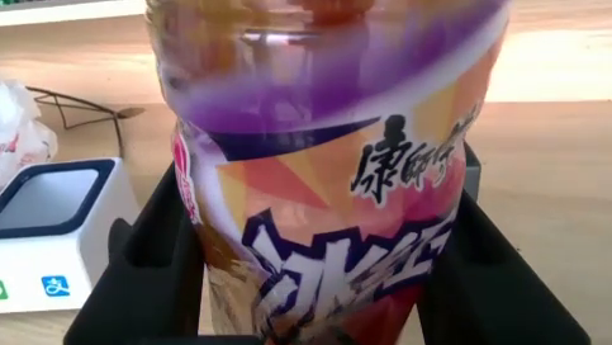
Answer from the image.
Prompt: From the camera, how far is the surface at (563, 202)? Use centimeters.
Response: about 35.2 cm

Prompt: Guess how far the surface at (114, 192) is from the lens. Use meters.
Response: about 0.312 m

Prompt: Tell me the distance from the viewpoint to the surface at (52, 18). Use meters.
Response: about 0.613 m

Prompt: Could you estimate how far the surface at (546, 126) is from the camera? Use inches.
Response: about 17.8 in

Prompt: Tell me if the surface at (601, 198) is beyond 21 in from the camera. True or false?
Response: false

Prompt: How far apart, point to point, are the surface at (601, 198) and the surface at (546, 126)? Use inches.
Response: about 4.8 in

